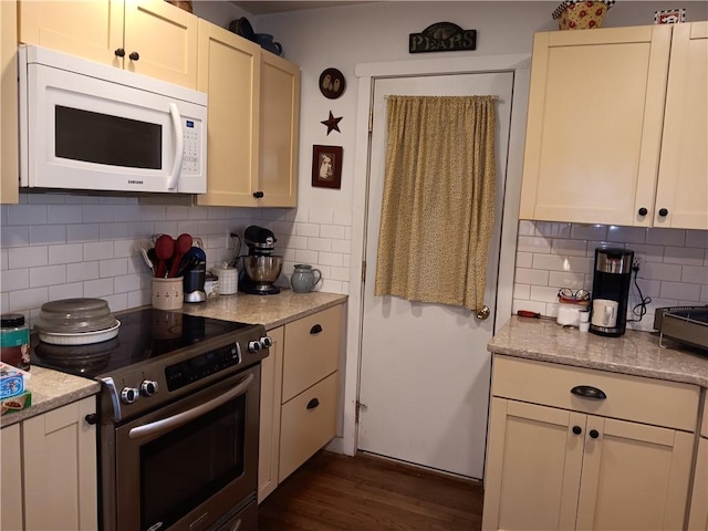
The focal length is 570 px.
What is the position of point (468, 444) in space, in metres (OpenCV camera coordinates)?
(0.60, 0.94, 3.01)

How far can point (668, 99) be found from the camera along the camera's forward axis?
7.25ft

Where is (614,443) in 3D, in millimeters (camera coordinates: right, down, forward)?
(965, 658, 2115)

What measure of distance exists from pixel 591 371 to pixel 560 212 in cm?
68

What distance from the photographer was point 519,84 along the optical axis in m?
2.72

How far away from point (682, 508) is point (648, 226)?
106 centimetres

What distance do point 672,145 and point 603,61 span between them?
0.43 meters

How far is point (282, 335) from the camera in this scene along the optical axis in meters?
2.56

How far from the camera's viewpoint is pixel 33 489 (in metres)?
1.47

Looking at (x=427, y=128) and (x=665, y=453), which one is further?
(x=427, y=128)

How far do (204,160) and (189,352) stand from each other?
829mm

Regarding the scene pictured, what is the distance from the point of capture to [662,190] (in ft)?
7.39

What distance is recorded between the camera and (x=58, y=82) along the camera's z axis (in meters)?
1.70

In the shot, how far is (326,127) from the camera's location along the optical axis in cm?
316

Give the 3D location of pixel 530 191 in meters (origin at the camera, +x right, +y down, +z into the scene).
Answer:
(0.75, -0.31, 2.43)

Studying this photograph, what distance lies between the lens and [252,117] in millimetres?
2725

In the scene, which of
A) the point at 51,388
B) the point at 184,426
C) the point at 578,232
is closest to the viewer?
the point at 51,388

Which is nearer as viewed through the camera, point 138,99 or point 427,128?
point 138,99

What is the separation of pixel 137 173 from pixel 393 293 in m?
1.49

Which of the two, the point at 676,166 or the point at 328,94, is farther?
the point at 328,94

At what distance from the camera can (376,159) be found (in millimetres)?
3057

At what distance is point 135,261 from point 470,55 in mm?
1875

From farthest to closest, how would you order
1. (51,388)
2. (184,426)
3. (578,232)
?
(578,232), (184,426), (51,388)
